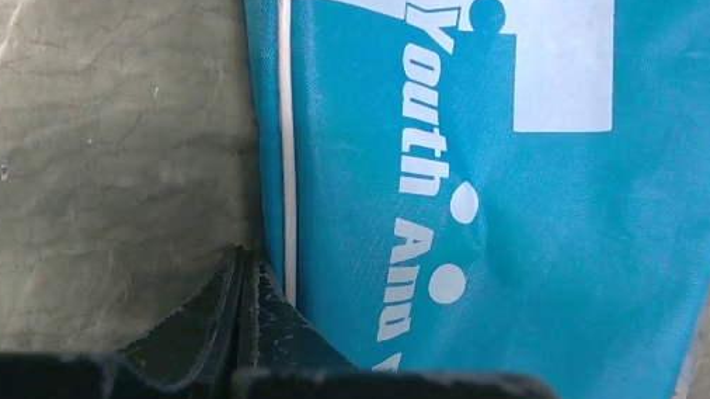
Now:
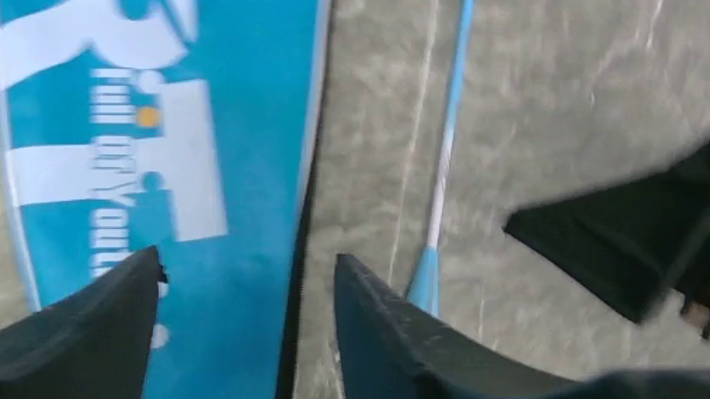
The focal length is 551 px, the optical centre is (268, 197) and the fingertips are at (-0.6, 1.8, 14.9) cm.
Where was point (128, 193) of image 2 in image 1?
[448, 27]
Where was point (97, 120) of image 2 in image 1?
out of view
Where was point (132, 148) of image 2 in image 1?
out of view
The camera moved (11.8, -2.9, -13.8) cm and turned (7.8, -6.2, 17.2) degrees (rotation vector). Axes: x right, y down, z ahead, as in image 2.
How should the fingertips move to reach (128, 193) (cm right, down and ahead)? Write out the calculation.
Match in image 1: (448, 27)
Lens distortion: small
Without the rotation = (448, 27) rotated by (-7.8, 6.2, -17.2) degrees = (459, 47)
Parallax in x = 459 − 128 = 331 px
Pixels from centre = 459 − 268 = 191 px
Depth = (focal length × move right − pixels from centre × move ahead) ÷ parallax = (551 × 11.8 − 191 × (-13.8)) ÷ 331 = (6501.8 − (-2635.8)) ÷ 331 = 9137.6 ÷ 331 = 27.6 cm
Right of the camera = (x − centre x) × depth ÷ focal length = (128 − 268) × 27.6 ÷ 551 = -7.0 cm
Down from the camera = (y − centre y) × depth ÷ focal length = (193 − 197) × 27.6 ÷ 551 = -0.2 cm
Offset = (right, down, depth) − fingertips = (-7.0, -0.2, 27.6) − (-0.6, 1.8, 14.9) = (-6.4, -2.0, 12.7) cm
Would closing now pinch that exact spot? no
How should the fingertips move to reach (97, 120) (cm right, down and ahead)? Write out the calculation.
Match in image 1: out of view, so can't triangulate
Depth ≈ 27.6 cm
Right of the camera = (x − centre x) × depth ÷ focal length = (97 − 268) × 27.6 ÷ 551 = -8.6 cm
Down from the camera = (y − centre y) × depth ÷ focal length = (120 − 197) × 27.6 ÷ 551 = -3.9 cm
Offset = (right, down, depth) − fingertips = (-8.6, -3.9, 27.6) − (-0.6, 1.8, 14.9) = (-8.0, -5.7, 12.7) cm
Would closing now pinch that exact spot? no
